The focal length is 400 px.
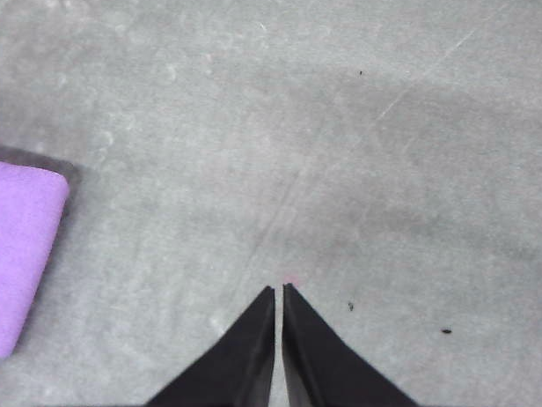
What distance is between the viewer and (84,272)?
10.19 inches

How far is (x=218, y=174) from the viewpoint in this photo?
0.262 m

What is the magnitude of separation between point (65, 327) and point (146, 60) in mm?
189

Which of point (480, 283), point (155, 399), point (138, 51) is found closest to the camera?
point (155, 399)

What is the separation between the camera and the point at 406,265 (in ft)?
0.760

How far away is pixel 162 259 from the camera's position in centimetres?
25.3

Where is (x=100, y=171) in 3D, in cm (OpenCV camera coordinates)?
(-11.6, -2.2, 27.5)

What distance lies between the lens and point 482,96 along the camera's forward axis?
24.9 cm

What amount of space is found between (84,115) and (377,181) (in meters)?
0.208

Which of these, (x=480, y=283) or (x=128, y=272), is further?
(x=128, y=272)

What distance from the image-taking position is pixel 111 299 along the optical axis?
252mm

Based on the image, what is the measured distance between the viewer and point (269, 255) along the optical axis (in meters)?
0.244

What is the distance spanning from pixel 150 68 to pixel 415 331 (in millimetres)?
247

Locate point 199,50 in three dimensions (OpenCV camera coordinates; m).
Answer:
(-0.051, -0.109, 0.286)

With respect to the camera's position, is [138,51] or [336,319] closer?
[336,319]

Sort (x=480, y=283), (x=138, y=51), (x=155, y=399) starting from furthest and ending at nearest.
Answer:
(x=138, y=51) → (x=480, y=283) → (x=155, y=399)

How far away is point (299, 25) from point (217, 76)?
67 mm

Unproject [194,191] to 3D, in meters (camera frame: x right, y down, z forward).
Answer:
(-0.050, -0.008, 0.261)

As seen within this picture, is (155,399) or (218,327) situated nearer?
(155,399)

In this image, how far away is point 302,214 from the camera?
248mm

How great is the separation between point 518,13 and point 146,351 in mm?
319

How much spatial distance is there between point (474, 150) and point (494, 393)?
137 millimetres

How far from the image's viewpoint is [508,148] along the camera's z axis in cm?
23.9
